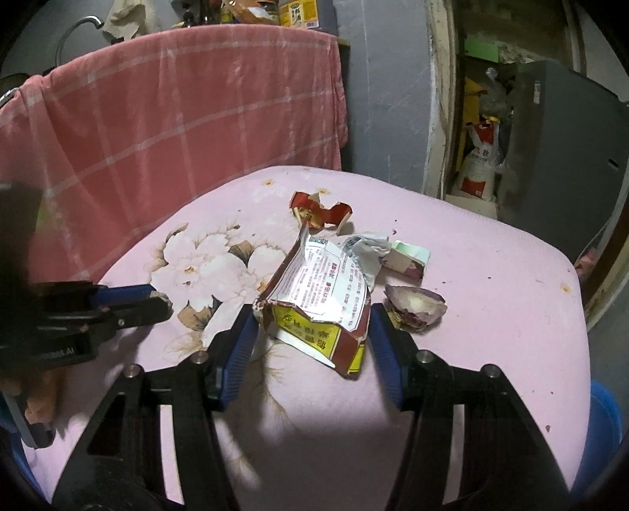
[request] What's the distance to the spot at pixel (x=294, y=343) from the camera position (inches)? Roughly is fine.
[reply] About 5 inches.
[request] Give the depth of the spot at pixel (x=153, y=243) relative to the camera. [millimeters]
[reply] Its depth is about 224 millimeters.
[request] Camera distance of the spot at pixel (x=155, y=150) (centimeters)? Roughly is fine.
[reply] Approximately 24 centimeters.
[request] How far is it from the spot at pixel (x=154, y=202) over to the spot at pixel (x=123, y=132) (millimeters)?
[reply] Around 105 millimeters, point to point.
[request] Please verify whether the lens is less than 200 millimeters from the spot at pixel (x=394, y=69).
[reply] No
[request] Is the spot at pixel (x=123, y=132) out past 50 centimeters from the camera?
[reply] No
